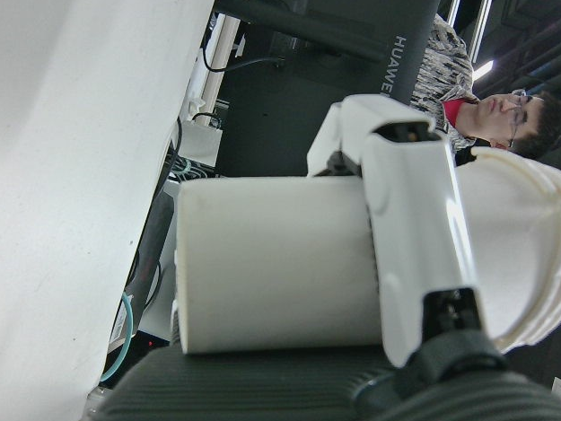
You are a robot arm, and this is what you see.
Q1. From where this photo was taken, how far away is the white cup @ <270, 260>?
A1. Approximately 3.9 inches

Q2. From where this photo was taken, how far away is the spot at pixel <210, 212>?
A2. Approximately 4.1 inches

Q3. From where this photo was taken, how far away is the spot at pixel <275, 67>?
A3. Approximately 29.4 inches

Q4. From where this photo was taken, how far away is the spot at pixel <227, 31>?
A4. Approximately 40.4 inches

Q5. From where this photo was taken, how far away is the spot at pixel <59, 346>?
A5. Approximately 14.0 inches

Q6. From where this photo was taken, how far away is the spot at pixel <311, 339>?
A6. Approximately 4.0 inches

